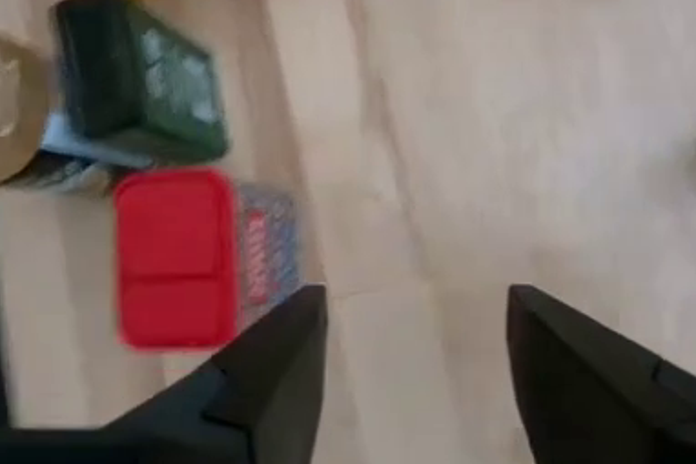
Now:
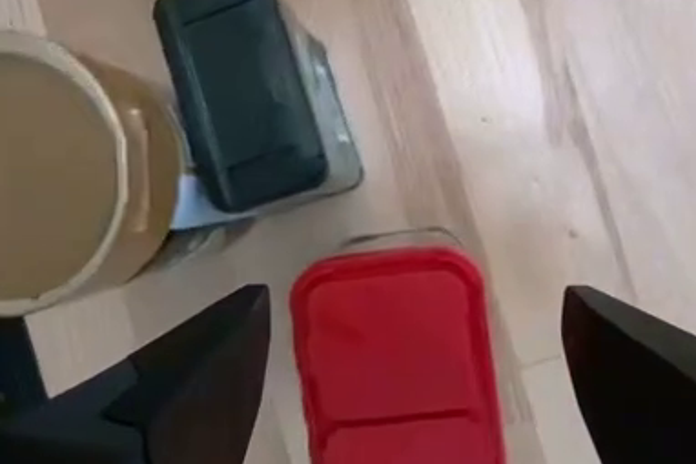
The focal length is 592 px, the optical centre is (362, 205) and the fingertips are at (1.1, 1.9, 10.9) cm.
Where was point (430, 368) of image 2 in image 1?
[191, 245]
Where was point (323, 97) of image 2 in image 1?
[171, 77]
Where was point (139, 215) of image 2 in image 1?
[5, 124]
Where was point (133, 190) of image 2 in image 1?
[4, 108]
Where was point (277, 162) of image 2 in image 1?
[113, 108]
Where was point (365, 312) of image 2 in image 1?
[154, 206]
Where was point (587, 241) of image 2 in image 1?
[385, 205]
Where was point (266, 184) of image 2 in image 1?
[106, 122]
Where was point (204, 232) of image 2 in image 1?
[78, 163]
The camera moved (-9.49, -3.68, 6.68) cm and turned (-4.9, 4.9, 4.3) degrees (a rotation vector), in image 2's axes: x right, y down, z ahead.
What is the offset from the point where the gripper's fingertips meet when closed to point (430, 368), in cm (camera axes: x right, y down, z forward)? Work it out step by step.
Match in image 1: (191, 245)
Lens distortion: small
With the camera's turn undone = (191, 245) rotated by (4.9, -4.9, -4.3) degrees = (137, 210)
Parallax in x = 137 - 430 = -293 px
Pixels from centre = 137 - 362 = -225 px
Depth = (focal length * move right - pixels from centre * move ahead) / parallax = (592 * (-9.49) - (-225) * 6.68) / (-293) = (-5618.08 - (-1503)) / (-293) = -4115.08 / (-293) = 14.0 cm
Right of the camera = (x - centre x) * depth / focal length = (430 - 362) * 14.0 / 592 = 1.6 cm
Down from the camera = (y - centre y) * depth / focal length = (368 - 205) * 14.0 / 592 = 3.9 cm
Offset = (right, down, depth) - fingertips = (1.6, 3.9, 14.0) - (1.1, 1.9, 10.9) = (0.5, 2.0, 3.1) cm
Between the fingers? no
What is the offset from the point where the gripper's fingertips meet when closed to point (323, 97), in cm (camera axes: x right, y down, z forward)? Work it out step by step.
Match in image 1: (171, 77)
Lens distortion: small
With the camera's turn undone = (171, 77) rotated by (4.9, -4.9, -4.3) degrees = (97, 35)
Parallax in x = 97 - 323 = -226 px
Pixels from centre = 97 - 362 = -265 px
Depth = (focal length * move right - pixels from centre * move ahead) / parallax = (592 * (-9.49) - (-265) * 6.68) / (-226) = (-5618.08 - (-1770.2)) / (-226) = -3847.88 / (-226) = 17.0 cm
Right of the camera = (x - centre x) * depth / focal length = (323 - 362) * 17.0 / 592 = -1.1 cm
Down from the camera = (y - centre y) * depth / focal length = (97 - 205) * 17.0 / 592 = -3.1 cm
Offset = (right, down, depth) - fingertips = (-1.1, -3.1, 17.0) - (1.1, 1.9, 10.9) = (-2.2, -5.0, 6.1) cm
Between the fingers? no
